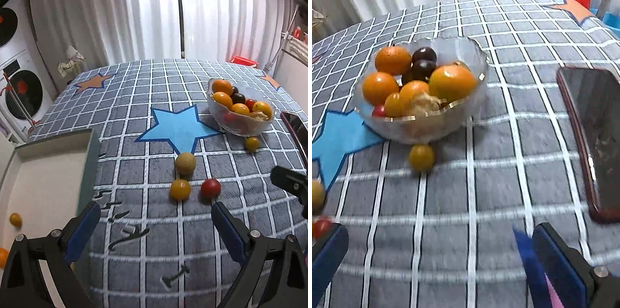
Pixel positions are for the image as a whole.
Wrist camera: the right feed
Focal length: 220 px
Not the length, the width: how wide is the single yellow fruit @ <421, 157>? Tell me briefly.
The width of the single yellow fruit @ <421, 157> is 2.1 cm.
